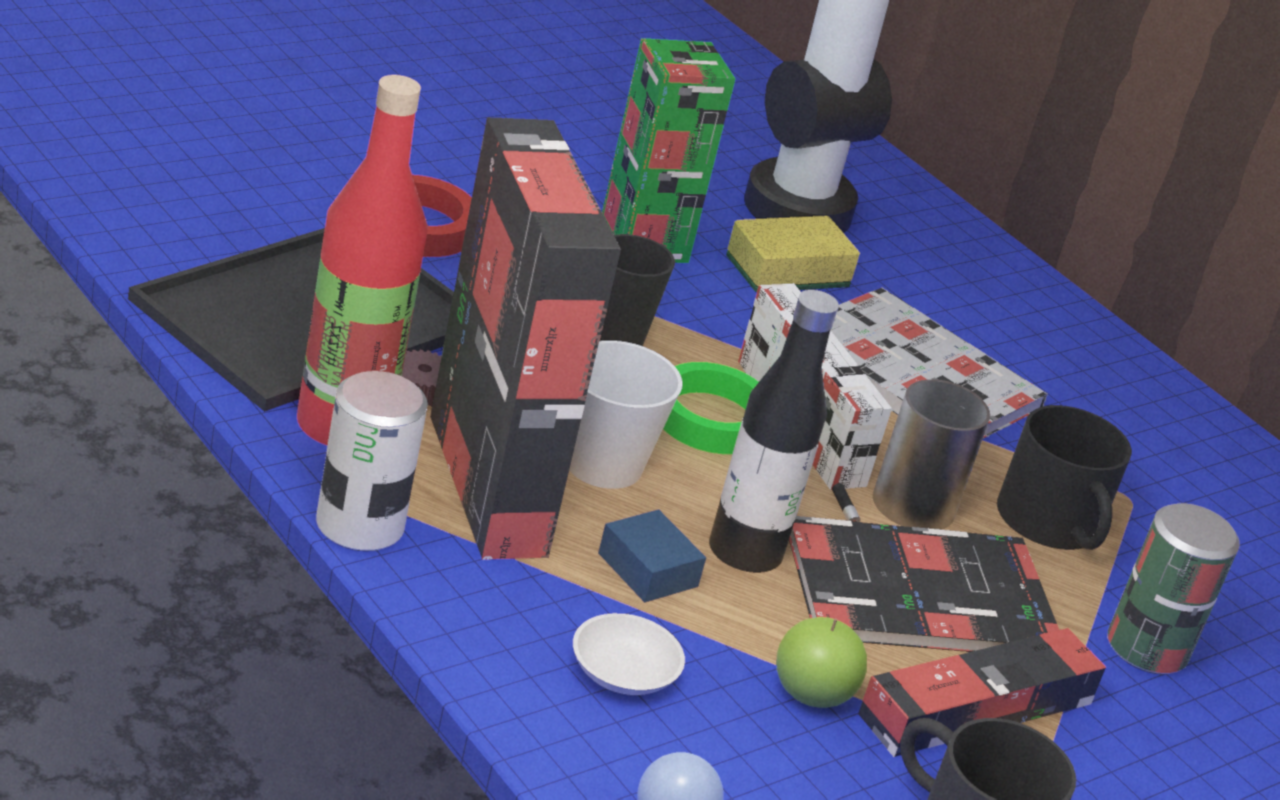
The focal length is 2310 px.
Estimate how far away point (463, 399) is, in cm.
177.3
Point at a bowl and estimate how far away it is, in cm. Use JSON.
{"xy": [628, 653], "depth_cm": 166.7}
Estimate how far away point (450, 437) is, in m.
1.807
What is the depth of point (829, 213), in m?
2.224
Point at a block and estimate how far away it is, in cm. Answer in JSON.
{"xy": [651, 555], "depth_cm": 172.4}
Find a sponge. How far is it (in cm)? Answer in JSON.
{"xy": [792, 253], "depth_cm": 212.9}
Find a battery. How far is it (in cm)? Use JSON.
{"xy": [845, 503], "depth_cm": 186.8}
